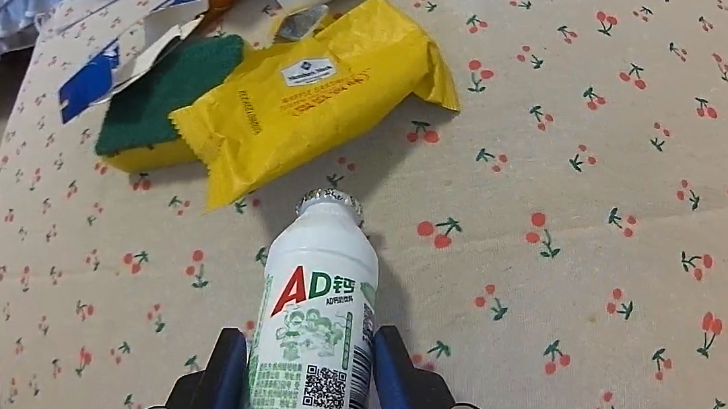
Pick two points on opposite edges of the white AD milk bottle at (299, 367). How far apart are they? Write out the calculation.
Real span ≈ 3.3 cm
Edges: (249, 357), (369, 382)
Apparent span = √((369 − 249)² + (382 − 357)²) = 123 px
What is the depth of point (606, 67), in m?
0.149
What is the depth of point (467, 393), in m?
0.137
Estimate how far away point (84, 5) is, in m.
0.314
